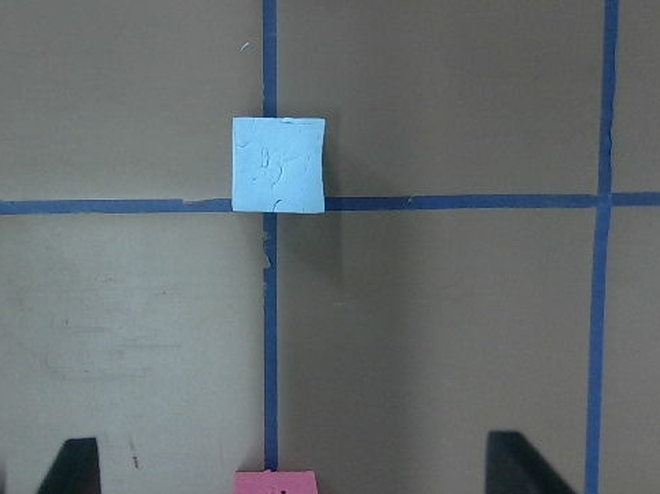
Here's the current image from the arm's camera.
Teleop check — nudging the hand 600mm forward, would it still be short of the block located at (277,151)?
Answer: Nope
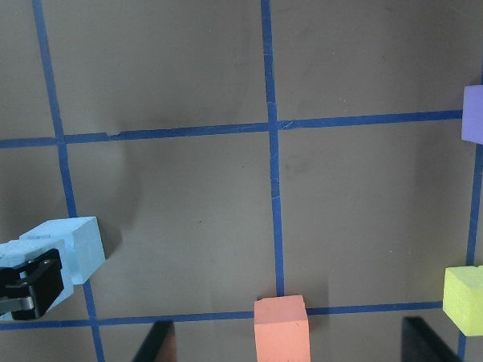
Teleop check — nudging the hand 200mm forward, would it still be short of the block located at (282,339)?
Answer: Yep
